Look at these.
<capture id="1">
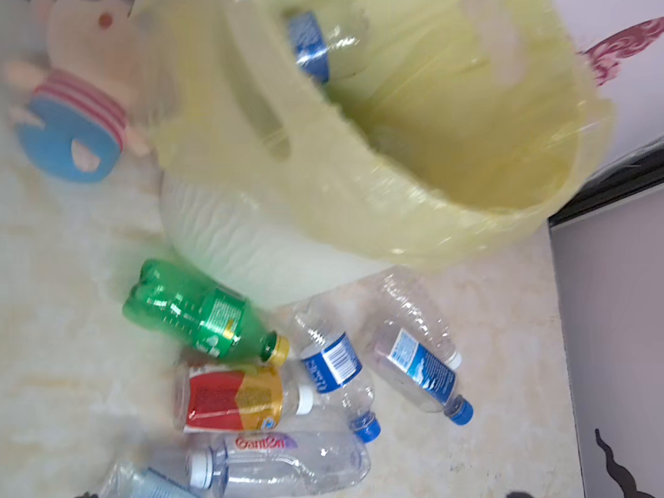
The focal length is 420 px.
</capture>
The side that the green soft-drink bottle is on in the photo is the left.
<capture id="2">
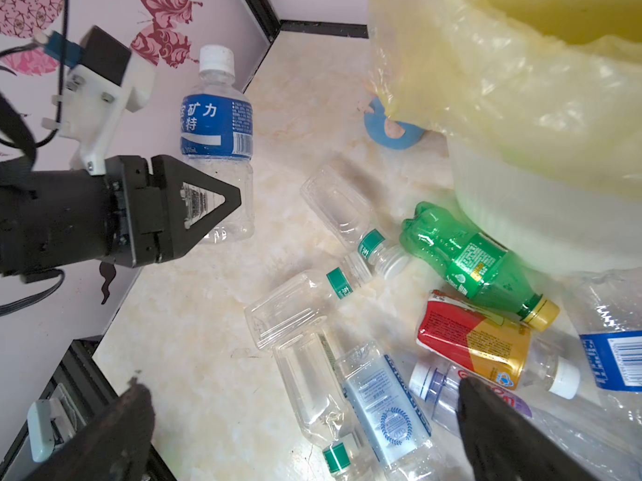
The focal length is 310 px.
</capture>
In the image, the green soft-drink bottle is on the right.
